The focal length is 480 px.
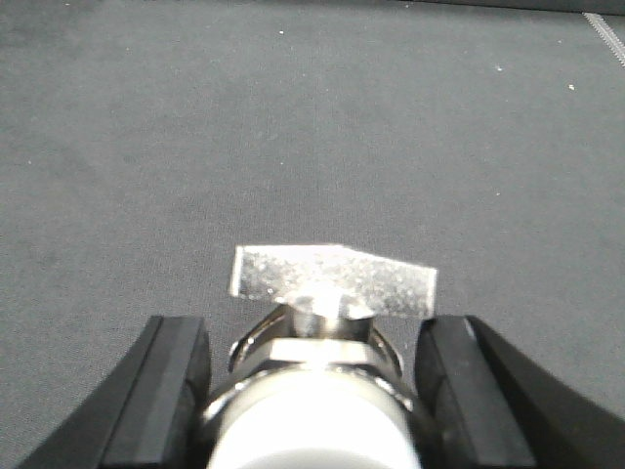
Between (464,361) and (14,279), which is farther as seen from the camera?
(14,279)

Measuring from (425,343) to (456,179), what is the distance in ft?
1.49

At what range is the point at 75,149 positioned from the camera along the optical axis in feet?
1.75

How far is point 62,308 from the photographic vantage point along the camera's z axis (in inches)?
15.74

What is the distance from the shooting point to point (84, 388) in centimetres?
35.6

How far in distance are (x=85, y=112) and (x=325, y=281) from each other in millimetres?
559

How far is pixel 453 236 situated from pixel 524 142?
0.19 meters

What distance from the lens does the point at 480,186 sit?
0.53m

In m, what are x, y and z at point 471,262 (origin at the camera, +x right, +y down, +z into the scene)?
(0.149, 0.041, 0.454)

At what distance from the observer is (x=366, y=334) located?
4.09 inches

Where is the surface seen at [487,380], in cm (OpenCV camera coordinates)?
(3.2, 2.9, 8.8)

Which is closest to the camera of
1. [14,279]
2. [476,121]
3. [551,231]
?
[14,279]

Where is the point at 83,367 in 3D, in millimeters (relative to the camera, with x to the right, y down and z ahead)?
(-172, 113, 367)

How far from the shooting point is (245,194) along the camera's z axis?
0.50 meters

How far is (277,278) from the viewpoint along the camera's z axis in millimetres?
110

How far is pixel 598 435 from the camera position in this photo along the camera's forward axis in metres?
0.07

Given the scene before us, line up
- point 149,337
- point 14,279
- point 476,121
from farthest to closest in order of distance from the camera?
point 476,121 → point 14,279 → point 149,337

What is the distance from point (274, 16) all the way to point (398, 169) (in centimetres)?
36.1

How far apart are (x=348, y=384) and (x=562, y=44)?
2.666 feet

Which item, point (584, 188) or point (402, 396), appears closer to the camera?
point (402, 396)

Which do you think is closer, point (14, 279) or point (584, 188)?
point (14, 279)

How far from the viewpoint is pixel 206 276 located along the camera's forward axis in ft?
1.41

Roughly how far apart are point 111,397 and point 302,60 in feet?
2.10
